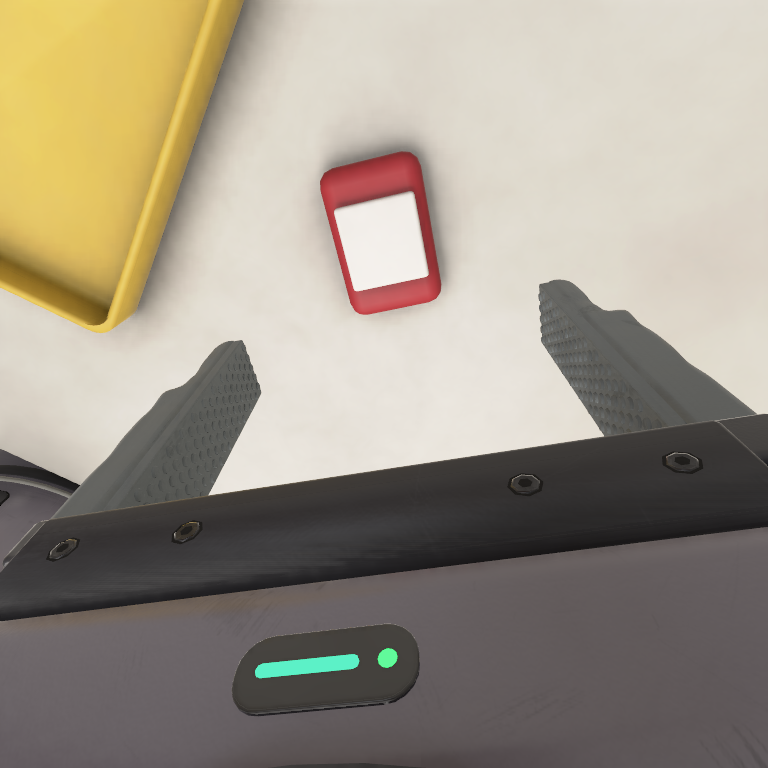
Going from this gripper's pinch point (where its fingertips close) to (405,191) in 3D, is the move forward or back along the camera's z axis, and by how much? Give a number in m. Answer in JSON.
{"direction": "forward", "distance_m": 0.182}

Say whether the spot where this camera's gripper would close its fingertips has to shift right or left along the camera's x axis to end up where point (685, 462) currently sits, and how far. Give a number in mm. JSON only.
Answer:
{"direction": "right", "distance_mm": 37}

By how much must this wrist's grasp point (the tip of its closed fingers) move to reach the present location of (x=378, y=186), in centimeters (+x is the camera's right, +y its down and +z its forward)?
(-0.7, -13.2, 18.1)

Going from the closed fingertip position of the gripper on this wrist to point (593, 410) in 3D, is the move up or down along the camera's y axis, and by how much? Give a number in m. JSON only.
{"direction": "down", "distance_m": 0.023}

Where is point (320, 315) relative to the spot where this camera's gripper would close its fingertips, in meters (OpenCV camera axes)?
(-0.061, -0.046, 0.259)

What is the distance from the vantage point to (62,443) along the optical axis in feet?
1.709

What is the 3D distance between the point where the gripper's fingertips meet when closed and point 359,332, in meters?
0.269

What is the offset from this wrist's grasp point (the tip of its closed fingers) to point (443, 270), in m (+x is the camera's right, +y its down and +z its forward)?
(0.049, -0.082, 0.237)

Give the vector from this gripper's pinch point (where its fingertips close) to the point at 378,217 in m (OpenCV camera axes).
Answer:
(-0.007, -0.110, 0.183)

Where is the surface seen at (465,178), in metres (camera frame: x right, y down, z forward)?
(0.065, -0.163, 0.387)

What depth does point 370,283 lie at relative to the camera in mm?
392

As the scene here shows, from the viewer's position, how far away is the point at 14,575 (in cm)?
7.3

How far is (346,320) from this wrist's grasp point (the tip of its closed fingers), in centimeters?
26.7

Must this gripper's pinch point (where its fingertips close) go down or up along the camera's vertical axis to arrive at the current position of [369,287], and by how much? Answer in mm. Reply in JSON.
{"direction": "up", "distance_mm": 62}

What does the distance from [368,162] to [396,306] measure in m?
0.113

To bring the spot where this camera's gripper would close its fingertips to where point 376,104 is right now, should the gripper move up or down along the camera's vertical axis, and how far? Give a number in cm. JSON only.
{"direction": "up", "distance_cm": 19.4}

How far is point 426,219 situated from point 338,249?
0.074 meters

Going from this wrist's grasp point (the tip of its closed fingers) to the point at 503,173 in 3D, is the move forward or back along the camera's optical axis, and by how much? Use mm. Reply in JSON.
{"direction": "forward", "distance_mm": 199}

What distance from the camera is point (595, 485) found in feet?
0.212

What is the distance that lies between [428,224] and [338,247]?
2.91 inches
